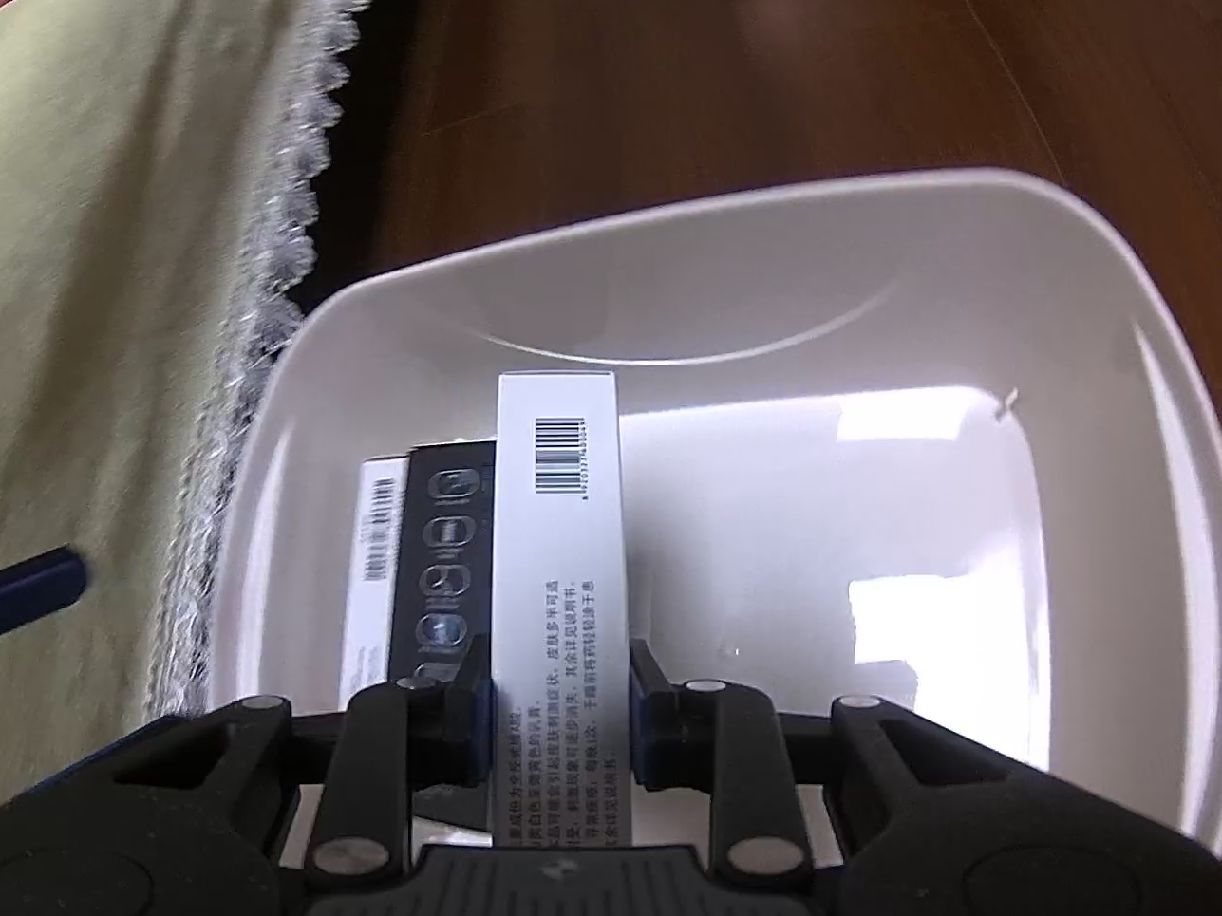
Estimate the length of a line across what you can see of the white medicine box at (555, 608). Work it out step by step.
Physical size ~ 2.3 cm
Edge pixels: (492, 608), (627, 608)
Size in pixels = 627 - 492 = 135 px
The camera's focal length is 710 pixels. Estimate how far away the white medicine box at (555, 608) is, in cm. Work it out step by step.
Depth = focal length * physical size / size in pixels = 710 * 2.3 / 135 = 12.1 cm
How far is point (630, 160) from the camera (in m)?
0.543
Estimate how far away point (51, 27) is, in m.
0.288
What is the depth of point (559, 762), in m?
0.109
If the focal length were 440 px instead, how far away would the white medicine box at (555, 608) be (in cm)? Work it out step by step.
Depth = focal length * physical size / size in pixels = 440 * 2.3 / 135 = 7.5 cm
